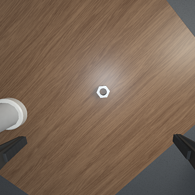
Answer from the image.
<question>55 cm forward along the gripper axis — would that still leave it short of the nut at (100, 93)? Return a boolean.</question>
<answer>False</answer>
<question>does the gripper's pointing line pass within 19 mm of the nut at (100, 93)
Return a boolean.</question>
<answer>False</answer>
